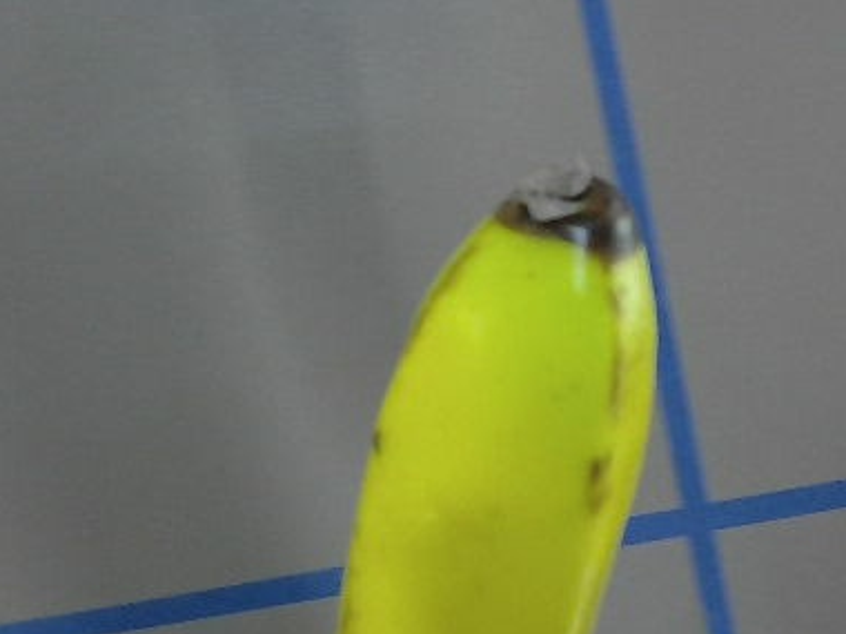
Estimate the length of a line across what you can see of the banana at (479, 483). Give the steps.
True size ≈ 3.2 cm
Edges: (367, 460), (626, 514)
Size in pixels = √((626 − 367)² + (514 − 460)²) = 265 px
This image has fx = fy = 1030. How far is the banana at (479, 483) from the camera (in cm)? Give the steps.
Distance = focal length × true size ÷ size in pixels = 1030 × 3.2 ÷ 265 = 12.4 cm
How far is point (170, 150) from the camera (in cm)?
37.3
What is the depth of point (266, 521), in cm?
37.1
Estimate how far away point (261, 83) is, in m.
0.373
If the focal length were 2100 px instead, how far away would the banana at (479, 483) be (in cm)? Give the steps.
Distance = focal length × true size ÷ size in pixels = 2100 × 3.2 ÷ 265 = 25.4 cm
